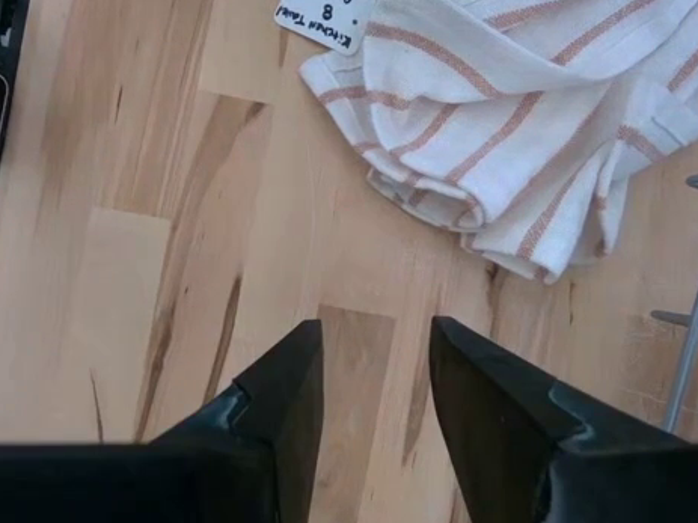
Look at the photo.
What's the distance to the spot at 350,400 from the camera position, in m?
0.272 meters
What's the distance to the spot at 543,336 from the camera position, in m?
0.281 meters
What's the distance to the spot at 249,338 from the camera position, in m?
0.267 meters
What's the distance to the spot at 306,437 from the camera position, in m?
0.082 meters
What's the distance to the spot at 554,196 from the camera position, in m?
0.230 meters
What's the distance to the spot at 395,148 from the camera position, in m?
0.243 meters
